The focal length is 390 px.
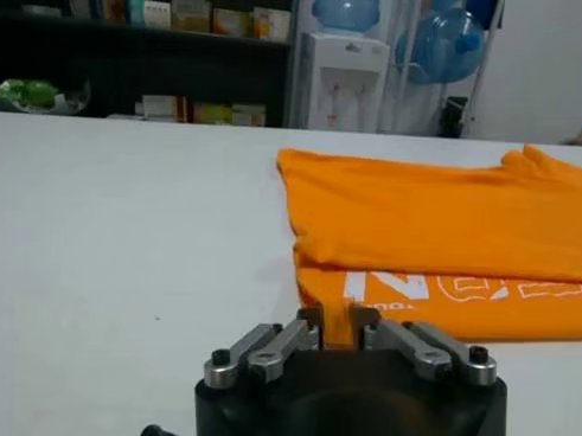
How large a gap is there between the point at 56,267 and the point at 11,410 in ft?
0.37

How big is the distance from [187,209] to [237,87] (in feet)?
5.05

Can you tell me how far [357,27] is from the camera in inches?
58.69

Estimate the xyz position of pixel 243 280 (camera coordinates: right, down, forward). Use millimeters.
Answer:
(-33, 44, 280)

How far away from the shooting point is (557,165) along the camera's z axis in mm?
526

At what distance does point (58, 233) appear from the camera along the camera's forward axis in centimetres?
31.3

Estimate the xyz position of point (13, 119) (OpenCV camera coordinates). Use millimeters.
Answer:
(-361, -129, 532)

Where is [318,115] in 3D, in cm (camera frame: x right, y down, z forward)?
(11.0, -40.2, 154.3)

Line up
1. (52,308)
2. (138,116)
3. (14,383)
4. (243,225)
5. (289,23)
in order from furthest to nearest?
(138,116) > (289,23) > (243,225) > (52,308) > (14,383)

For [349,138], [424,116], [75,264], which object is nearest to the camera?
[75,264]

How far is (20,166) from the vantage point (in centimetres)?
41.2

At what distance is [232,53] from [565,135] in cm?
186.9

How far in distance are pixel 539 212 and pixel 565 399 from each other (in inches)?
10.46

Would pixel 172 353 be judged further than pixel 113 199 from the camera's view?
No

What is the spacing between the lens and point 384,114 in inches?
76.32

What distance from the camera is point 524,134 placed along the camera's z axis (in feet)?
6.83

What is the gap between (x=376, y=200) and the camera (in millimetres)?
403

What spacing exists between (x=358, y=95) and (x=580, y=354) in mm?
1419

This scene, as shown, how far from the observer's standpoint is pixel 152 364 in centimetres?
21.2

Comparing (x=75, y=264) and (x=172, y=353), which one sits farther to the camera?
(x=75, y=264)

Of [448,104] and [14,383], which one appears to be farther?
[448,104]

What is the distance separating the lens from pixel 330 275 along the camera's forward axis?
278 mm

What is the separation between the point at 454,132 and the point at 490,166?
1.44 m
